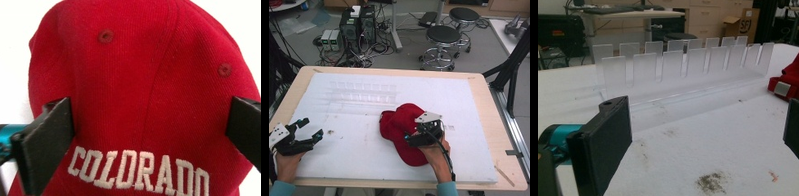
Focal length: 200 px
farther item, point <578, 79> vs point <686, 71> - Point <578, 79>
measured depth of the rack @ <687, 65> - 28 centimetres
point <721, 89> range from camera - 33 centimetres
depth to point <642, 183> - 16 centimetres
distance from the rack @ <687, 65> to point <578, 79> - 20 centimetres
closer one (point <657, 159>, point <704, 95>) - Point <657, 159>
